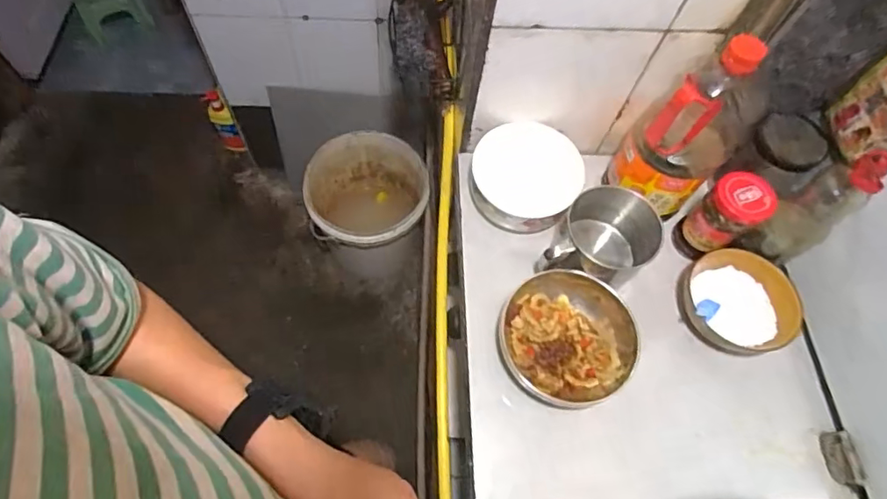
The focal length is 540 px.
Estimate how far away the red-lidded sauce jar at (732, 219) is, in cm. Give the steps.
Edges: (676, 245), (768, 182)
True size ≈ 14.3 cm
Apparent size = √((768 - 676)² + (245 - 182)²) = 112 px
Distance = focal length × true size / apparent size = 540 × 14.3 / 112 = 68.9 cm
